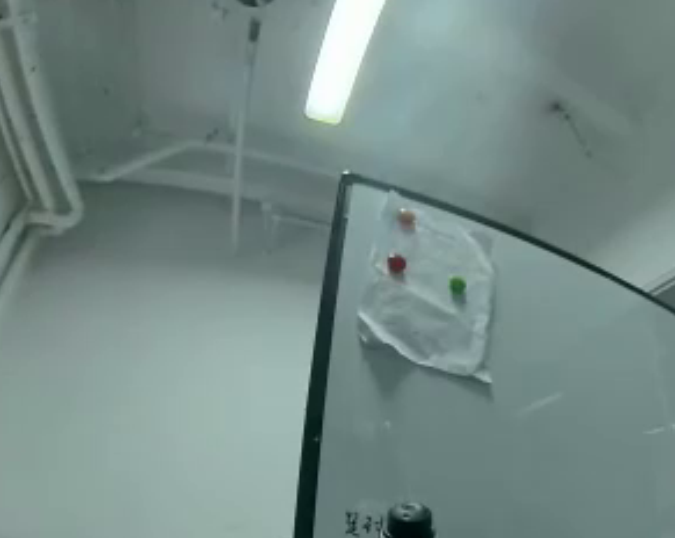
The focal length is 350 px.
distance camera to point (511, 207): 2.91 meters.
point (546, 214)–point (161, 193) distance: 3.12 meters.
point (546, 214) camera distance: 2.79 meters.
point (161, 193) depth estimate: 2.86 meters.
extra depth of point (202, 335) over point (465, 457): 1.86 meters.
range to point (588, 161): 2.45 meters.
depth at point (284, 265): 2.72 meters.
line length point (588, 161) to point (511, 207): 0.74 meters.
